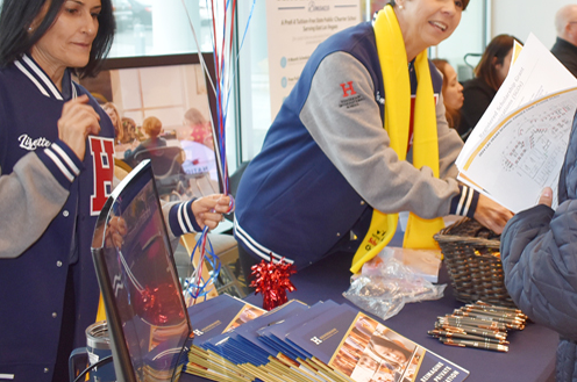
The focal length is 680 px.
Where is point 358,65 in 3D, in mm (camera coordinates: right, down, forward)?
(184, -329, 1766)

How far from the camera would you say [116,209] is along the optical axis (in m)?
0.83

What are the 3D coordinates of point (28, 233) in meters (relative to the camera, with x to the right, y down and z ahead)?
(-0.54, 0.09, 1.49)

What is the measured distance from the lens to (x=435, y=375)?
1.20 meters

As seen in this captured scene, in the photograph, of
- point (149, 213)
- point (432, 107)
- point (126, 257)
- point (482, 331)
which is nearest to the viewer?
point (126, 257)

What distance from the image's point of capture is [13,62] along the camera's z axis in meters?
1.59

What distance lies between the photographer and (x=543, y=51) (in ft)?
4.27

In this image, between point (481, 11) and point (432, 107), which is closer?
point (432, 107)

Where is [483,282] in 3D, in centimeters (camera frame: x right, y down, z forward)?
(43, 20, 149)

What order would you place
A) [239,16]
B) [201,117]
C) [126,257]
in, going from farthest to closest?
[239,16] > [201,117] > [126,257]

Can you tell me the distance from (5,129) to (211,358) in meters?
0.72

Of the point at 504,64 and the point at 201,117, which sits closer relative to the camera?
the point at 201,117

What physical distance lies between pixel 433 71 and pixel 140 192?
4.51 ft

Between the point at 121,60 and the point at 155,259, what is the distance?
157cm

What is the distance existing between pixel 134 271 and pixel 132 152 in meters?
1.70

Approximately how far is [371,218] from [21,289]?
892mm

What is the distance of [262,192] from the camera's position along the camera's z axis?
194cm

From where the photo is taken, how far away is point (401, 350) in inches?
48.5

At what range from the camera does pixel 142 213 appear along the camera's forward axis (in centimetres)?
98

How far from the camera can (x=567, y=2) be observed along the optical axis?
5.38 metres

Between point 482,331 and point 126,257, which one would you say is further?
point 482,331

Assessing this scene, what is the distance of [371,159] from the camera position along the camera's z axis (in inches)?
66.1

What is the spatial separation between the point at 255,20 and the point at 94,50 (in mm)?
1818
